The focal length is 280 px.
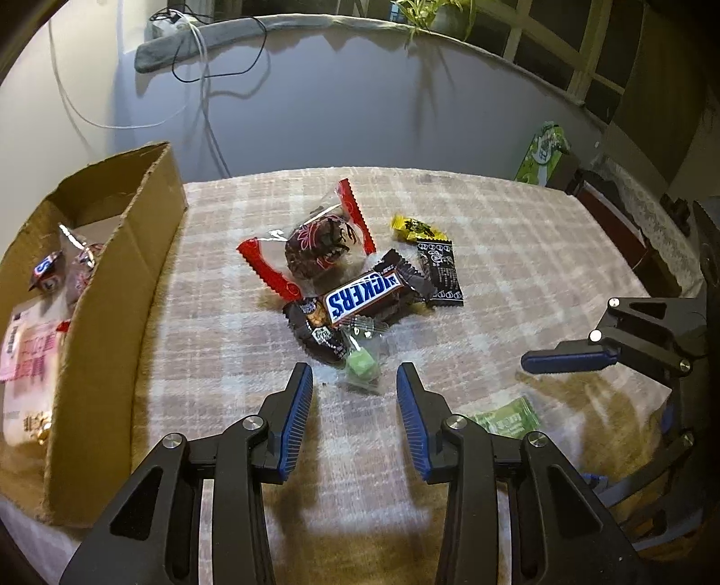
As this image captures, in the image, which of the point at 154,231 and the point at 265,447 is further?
the point at 154,231

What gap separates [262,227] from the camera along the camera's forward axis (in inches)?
7.76

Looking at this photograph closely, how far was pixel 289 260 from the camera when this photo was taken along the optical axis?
0.509 ft

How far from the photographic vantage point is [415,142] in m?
0.638

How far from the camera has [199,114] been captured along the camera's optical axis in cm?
43.9

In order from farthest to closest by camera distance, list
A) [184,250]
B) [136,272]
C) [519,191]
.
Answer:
[519,191] → [184,250] → [136,272]

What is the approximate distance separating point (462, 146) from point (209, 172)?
0.685 metres

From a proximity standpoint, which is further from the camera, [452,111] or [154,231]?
[452,111]

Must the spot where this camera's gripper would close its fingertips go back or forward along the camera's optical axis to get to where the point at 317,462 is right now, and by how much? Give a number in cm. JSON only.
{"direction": "back", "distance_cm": 1.9}

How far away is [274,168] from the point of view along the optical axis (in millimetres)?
611

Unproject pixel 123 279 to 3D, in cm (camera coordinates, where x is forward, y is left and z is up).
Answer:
(10.7, 12.1, 1.0)

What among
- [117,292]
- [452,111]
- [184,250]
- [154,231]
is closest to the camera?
[117,292]

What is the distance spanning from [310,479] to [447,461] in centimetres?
7.1

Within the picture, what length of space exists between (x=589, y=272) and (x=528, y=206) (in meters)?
0.111

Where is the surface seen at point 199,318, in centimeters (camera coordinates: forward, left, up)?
(14.7, 9.3, -1.2)

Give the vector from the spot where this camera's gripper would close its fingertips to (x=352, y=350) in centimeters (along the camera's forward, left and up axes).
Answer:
(0.4, 0.1, 1.0)

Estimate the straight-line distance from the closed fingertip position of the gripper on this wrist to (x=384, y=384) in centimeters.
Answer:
2.0

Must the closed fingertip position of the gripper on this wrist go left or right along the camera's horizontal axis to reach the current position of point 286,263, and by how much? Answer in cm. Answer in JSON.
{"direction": "left", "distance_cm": 3.9}

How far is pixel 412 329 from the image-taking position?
0.162 metres

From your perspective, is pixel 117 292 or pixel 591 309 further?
pixel 591 309

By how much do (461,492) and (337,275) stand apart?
0.470ft

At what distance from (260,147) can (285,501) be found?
0.669 m

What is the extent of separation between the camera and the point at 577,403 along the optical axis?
0.137m

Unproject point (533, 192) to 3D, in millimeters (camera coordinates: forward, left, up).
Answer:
(310, -251, 150)

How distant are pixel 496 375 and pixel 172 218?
25.1cm

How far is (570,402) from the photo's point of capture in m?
0.138

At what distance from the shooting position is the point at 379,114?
1.828 feet
